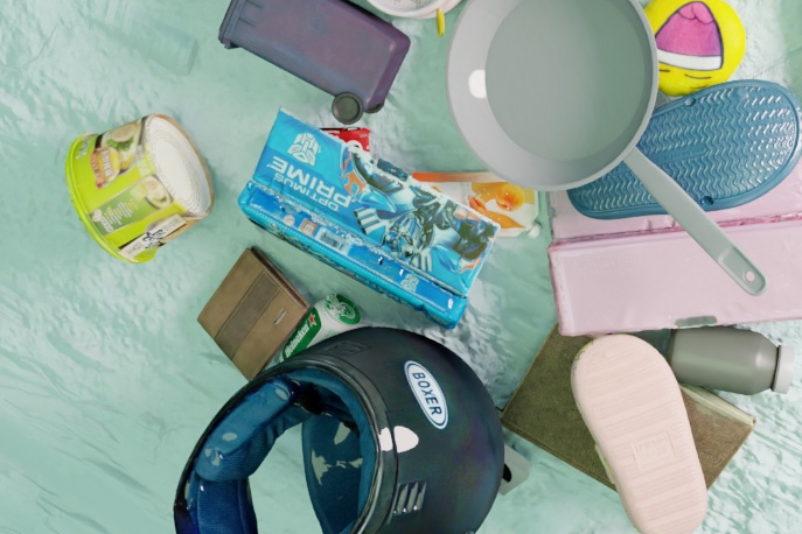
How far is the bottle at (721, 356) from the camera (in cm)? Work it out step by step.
Edges: (666, 353), (792, 370)
Physical size ≈ 11.8 cm
Size in pixels = sqrt((792 - 666)^2 + (370 - 353)^2) = 127 px
Focal length ≈ 1070 px
Depth = focal length * physical size / size in pixels = 1070 * 11.8 / 127 = 99.4 cm
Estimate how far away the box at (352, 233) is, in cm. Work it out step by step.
Edges: (258, 159), (476, 276)
Physical size ≈ 23.9 cm
Size in pixels = sqrt((476 - 258)^2 + (276 - 159)^2) = 247 px
Depth = focal length * physical size / size in pixels = 1070 * 23.9 / 247 = 103.5 cm
